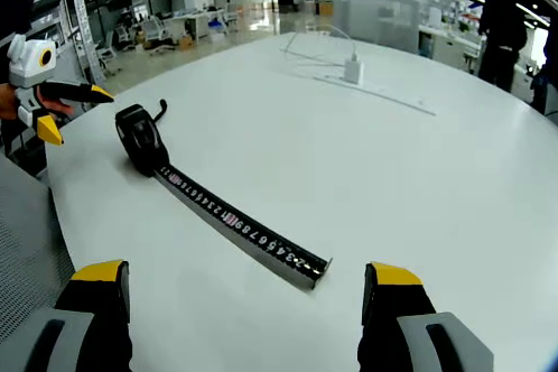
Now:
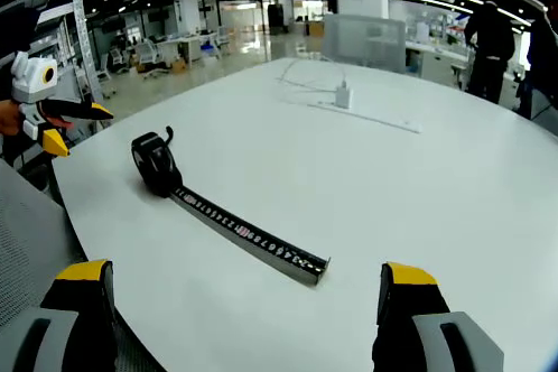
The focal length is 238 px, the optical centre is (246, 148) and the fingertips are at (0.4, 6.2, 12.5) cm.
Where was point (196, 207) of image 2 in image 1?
[181, 189]
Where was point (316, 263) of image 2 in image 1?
[315, 264]
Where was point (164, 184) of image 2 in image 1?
[148, 161]
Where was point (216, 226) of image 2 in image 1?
[201, 212]
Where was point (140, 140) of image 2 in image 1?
[123, 113]
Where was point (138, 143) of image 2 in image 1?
[120, 117]
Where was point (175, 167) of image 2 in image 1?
[161, 143]
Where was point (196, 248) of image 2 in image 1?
[183, 236]
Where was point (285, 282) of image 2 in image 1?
[276, 284]
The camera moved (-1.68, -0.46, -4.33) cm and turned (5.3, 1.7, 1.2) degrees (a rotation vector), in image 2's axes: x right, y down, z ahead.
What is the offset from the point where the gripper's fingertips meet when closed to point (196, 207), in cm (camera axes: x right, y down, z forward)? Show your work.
In image 1: (181, 189)
Lens distortion: small
Without the rotation = (181, 189) rotated by (-5.3, -1.7, -1.2) degrees = (173, 214)
Parallax in x = 173 − 196 = -23 px
Pixels from centre = 173 − 246 = -73 px
Depth = (focal length × move right − pixels from centre × move ahead) ÷ parallax = (238 × (-1.68) − (-73) × (-4.33)) ÷ (-23) = (-399.84 − 316.09) ÷ (-23) = -715.93 ÷ (-23) = 31.1 cm
Right of the camera ≈ -6.8 cm
Down from the camera ≈ 8.0 cm
From the fingertips = (right, down, depth) − fingertips = (-6.8, 8.0, 31.1) − (0.4, 6.2, 12.5) = (-7.2, 1.8, 18.6) cm
Between the fingers? no
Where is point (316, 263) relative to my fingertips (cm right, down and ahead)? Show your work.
In image 1: (315, 264)
Lens distortion: too large to triangulate
Estimated depth ≈ 21.0 cm
Right of the camera ≈ 7.0 cm
Down from the camera ≈ 11.4 cm
From the fingertips = (right, down, depth) − fingertips = (7.0, 11.4, 21.0) − (0.4, 6.2, 12.5) = (6.6, 5.2, 8.5) cm
Between the fingers? no
